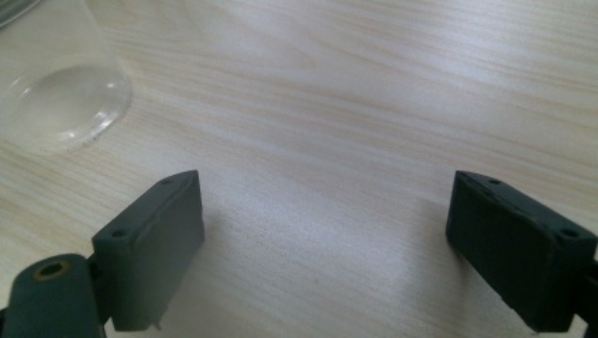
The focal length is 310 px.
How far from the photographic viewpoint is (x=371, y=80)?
0.14 m

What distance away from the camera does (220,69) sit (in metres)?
0.14

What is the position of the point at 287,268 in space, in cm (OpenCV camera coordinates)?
(-0.3, 3.2, 10.0)

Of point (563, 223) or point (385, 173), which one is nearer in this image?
point (563, 223)

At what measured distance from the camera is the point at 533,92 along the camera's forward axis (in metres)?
0.14

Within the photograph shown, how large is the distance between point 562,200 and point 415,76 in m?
0.07

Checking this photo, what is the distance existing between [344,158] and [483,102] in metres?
0.07

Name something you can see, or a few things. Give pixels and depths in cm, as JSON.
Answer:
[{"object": "cup", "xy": [61, 85], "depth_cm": 13.4}]

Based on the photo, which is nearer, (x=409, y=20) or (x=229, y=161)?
(x=229, y=161)

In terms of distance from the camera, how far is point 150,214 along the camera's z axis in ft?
0.23

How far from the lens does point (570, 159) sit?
0.12m

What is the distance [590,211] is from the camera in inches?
4.29

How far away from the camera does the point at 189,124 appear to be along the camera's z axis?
0.417ft

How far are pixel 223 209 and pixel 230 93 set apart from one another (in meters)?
0.05

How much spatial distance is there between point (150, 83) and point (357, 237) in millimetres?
112

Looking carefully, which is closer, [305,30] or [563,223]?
[563,223]

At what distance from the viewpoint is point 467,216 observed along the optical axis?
8.1cm

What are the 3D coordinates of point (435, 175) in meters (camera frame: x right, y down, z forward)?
(0.052, 0.002, 0.116)
